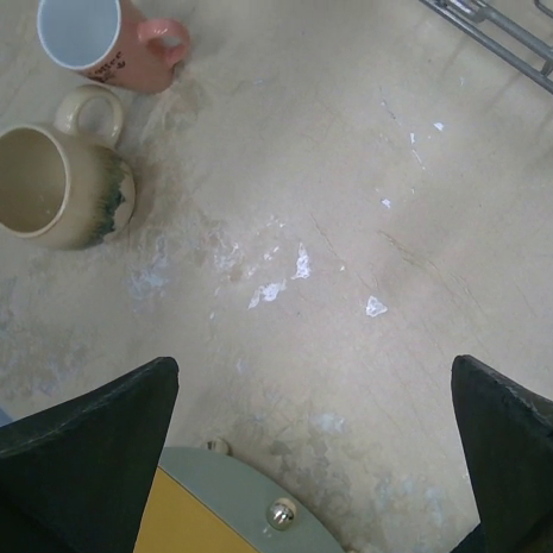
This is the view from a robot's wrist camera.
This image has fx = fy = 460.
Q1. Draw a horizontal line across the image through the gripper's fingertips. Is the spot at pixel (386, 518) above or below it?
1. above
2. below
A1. 2

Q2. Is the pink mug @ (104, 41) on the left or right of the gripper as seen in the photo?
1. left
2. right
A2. 1

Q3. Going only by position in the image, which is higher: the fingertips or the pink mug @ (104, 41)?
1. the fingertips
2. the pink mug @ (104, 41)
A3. 2

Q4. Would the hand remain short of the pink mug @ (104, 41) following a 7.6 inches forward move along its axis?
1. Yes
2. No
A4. 1

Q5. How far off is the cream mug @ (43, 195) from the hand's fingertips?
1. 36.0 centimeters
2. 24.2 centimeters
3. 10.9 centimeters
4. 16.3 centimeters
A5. 1

